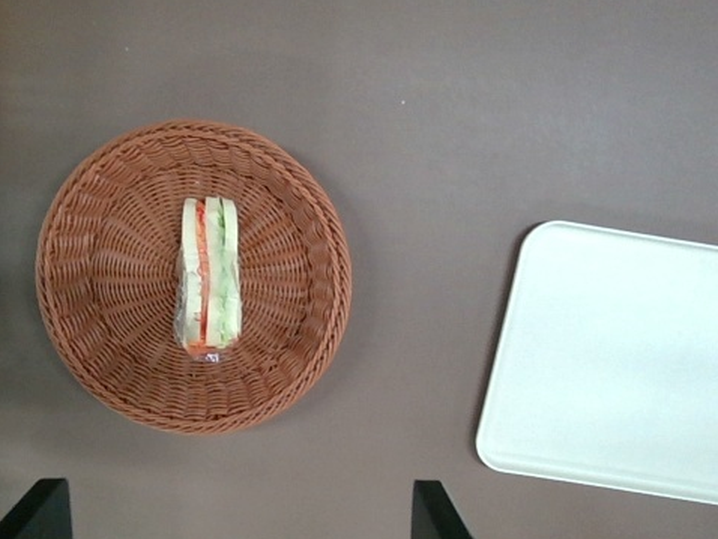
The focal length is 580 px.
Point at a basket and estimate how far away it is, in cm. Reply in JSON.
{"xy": [107, 311], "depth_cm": 59.0}
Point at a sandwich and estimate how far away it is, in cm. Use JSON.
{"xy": [208, 274], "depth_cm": 50.4}
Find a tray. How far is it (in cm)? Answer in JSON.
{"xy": [631, 362], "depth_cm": 58.8}
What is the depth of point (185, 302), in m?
0.498
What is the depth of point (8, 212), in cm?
58.2
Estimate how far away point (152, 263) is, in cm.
57.9
